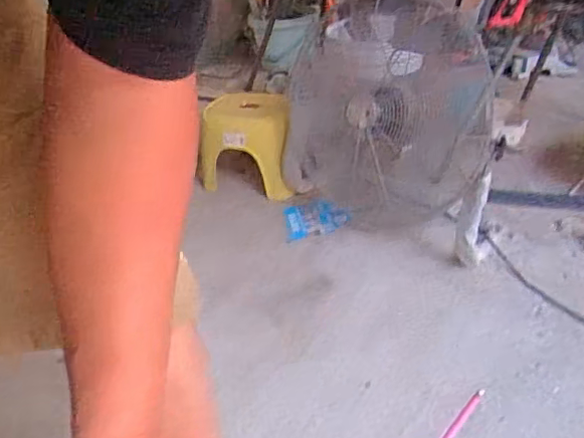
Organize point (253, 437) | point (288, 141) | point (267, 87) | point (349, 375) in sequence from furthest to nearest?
point (267, 87) → point (288, 141) → point (349, 375) → point (253, 437)

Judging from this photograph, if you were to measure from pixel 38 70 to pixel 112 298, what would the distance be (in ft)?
0.814

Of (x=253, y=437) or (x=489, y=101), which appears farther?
(x=489, y=101)

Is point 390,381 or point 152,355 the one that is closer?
point 152,355

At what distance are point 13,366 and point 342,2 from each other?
6.774 feet

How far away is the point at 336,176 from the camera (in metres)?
1.597

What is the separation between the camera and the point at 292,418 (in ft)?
3.391

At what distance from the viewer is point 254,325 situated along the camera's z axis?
126.9cm

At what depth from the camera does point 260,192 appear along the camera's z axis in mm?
1629

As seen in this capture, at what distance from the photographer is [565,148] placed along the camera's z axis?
5.623ft

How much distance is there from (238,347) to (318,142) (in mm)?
694

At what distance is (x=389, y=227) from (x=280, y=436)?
0.631 metres

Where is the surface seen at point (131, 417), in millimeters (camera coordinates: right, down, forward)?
(-90, 111, 323)

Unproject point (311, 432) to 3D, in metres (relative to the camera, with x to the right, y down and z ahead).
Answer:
(0.034, 0.375, 1.000)

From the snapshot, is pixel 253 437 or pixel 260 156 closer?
pixel 253 437

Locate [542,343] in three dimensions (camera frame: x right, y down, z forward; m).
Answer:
(0.491, 0.244, 1.102)

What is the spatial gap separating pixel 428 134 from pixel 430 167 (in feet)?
0.466

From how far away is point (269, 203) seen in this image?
1.601m

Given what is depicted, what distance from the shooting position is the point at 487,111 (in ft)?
5.439

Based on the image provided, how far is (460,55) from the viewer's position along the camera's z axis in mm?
2535

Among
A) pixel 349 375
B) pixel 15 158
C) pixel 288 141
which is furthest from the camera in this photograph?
pixel 288 141

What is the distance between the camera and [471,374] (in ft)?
3.496

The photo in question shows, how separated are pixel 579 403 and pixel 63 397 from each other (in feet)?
2.639
